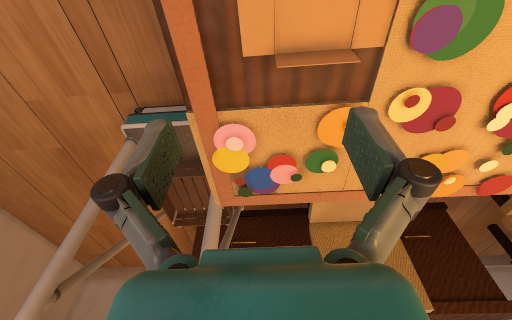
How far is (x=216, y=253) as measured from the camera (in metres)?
0.06

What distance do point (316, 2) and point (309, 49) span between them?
0.07m

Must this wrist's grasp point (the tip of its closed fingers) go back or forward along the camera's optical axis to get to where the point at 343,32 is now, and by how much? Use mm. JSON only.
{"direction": "forward", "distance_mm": 281}

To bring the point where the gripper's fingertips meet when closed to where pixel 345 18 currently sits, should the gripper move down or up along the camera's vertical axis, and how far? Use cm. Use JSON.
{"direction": "up", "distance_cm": 22.5}

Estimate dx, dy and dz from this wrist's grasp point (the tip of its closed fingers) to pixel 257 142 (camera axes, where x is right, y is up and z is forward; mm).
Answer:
(1, 26, 444)

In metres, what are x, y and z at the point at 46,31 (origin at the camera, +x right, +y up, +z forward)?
(-1.004, 0.616, 1.124)

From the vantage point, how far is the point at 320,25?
40.8 cm

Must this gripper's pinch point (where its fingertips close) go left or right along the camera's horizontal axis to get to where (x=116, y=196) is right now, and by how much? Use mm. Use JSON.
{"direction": "left", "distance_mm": 56}

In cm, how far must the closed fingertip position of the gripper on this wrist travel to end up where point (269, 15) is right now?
34.6

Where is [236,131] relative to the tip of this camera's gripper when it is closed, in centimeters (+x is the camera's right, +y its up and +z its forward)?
(-4.7, 4.9, 40.6)

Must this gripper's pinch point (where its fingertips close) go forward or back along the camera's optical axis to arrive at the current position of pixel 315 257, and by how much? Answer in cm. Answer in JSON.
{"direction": "back", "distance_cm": 7.5}

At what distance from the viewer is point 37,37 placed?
114.2 cm

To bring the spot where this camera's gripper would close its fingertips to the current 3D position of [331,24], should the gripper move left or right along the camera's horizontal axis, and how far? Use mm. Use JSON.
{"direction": "right", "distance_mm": 129}

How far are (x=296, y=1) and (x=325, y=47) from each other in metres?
0.10

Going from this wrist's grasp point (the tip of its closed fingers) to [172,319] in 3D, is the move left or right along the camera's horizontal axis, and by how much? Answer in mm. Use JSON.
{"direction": "left", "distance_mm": 19}

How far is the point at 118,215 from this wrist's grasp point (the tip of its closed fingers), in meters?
0.08

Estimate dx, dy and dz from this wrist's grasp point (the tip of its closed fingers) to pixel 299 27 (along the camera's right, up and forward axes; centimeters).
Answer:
(7.4, 21.5, 27.5)

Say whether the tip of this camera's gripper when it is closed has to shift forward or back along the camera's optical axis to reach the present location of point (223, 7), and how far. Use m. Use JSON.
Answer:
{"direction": "forward", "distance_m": 0.257}

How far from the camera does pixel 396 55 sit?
43.5 centimetres

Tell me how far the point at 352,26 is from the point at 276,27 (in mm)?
133
